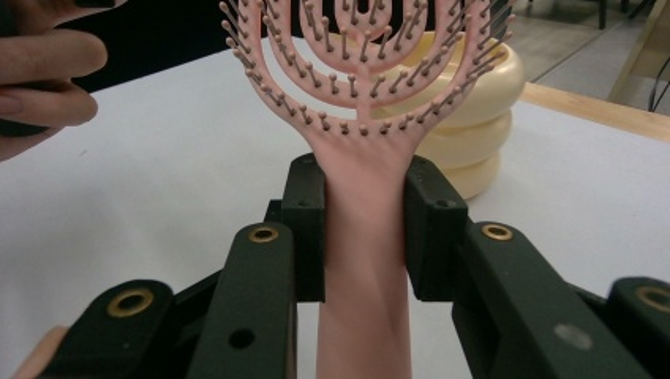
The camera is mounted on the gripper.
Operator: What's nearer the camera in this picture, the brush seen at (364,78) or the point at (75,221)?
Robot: the brush seen at (364,78)
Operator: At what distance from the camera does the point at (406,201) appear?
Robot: 89 mm
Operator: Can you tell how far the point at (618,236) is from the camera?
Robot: 225 mm
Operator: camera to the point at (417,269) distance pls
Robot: 82 mm
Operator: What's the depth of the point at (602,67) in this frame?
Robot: 2103 mm
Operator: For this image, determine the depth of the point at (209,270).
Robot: 223 mm
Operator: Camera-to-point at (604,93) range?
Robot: 1834 mm
